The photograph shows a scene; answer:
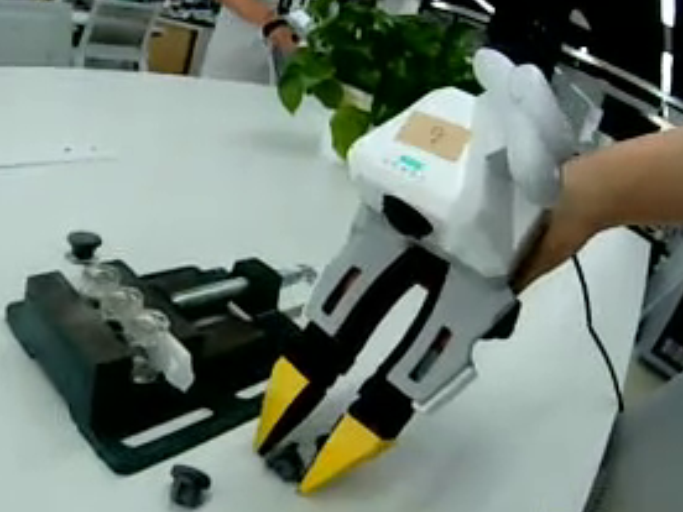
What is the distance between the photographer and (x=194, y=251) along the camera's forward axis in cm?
41.5

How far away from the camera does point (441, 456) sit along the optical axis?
0.958 ft

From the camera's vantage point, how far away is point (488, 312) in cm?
21.9

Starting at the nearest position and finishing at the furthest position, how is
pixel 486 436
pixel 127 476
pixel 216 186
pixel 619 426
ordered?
pixel 127 476
pixel 486 436
pixel 619 426
pixel 216 186

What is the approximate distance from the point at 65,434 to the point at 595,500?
1.146 ft

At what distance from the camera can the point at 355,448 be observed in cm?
22.2

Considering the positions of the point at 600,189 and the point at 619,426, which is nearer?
the point at 600,189

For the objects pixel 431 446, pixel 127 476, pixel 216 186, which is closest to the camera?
pixel 127 476

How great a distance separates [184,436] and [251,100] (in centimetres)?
107.2

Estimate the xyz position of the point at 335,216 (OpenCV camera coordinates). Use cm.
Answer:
(-0.7, -4.6, 60.8)

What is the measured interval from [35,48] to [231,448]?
1.361 meters

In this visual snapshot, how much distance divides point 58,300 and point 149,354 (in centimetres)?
5.5

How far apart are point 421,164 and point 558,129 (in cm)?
5.1

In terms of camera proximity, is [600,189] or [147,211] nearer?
[600,189]

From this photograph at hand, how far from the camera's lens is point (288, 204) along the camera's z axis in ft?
1.942

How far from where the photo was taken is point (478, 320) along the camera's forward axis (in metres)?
0.220

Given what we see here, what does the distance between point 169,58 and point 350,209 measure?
4138 millimetres

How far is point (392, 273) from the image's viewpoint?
24.8 cm

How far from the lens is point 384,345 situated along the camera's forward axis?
1.262ft

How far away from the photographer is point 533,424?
35.8cm

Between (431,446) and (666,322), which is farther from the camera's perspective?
(666,322)

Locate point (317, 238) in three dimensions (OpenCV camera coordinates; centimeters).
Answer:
(-2.3, -1.8, 52.5)

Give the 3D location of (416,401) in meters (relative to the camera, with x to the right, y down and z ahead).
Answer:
(0.034, 0.062, 0.220)
